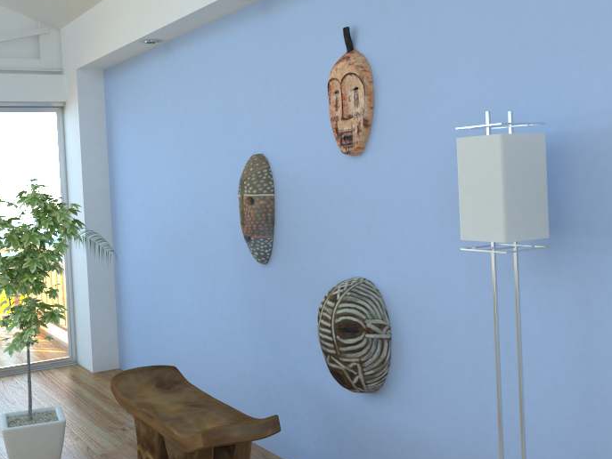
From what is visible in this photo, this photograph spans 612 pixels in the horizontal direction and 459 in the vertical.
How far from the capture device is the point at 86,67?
5482 millimetres

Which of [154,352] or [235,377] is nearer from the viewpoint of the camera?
[235,377]

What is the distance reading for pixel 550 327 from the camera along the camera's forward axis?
7.95ft

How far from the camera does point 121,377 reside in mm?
3571

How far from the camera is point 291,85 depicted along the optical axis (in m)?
3.53

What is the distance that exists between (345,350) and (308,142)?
0.94m

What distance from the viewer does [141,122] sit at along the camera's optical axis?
201 inches

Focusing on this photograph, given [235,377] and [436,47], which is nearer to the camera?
[436,47]

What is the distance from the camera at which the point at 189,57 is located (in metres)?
4.41

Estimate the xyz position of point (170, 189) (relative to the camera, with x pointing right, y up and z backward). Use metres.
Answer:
(-0.83, 0.24, -4.77)

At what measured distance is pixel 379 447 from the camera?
319 centimetres

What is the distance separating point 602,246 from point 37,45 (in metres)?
4.76

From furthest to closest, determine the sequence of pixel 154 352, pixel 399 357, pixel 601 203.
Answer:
pixel 154 352, pixel 399 357, pixel 601 203

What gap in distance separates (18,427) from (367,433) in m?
1.68

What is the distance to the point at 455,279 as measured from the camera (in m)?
2.75

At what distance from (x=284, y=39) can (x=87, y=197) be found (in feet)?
8.65

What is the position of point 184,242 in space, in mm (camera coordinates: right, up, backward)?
(-717, -76, -4647)

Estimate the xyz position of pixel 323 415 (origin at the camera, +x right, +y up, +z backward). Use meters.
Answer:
(0.08, -0.82, -3.52)

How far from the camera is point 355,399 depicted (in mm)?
3301

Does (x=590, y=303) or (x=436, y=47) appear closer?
(x=590, y=303)

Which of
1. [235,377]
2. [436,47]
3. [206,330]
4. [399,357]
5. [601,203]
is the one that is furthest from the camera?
[206,330]

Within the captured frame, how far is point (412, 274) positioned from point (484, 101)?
28.0 inches

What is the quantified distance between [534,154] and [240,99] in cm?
200
